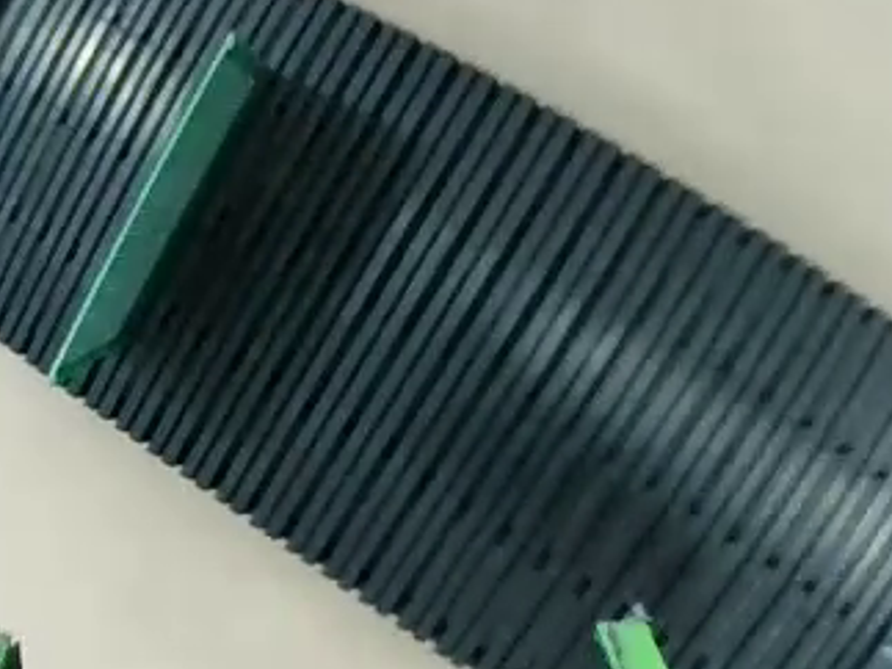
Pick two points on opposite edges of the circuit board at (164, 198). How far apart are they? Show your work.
Actual size ≈ 13.5 cm
Edges: (64, 385), (244, 49)
Size in the image = √((244 − 64)² + (385 − 49)²) = 381 px
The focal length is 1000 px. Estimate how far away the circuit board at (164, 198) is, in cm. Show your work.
Distance from the camera = focal length × actual size ÷ size in the image = 1000 × 13.5 ÷ 381 = 35.4 cm
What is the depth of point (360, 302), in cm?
33.9
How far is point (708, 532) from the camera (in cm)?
30.6
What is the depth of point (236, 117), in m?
0.348
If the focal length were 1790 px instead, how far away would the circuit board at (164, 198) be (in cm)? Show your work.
Distance from the camera = focal length × actual size ÷ size in the image = 1790 × 13.5 ÷ 381 = 63.4 cm
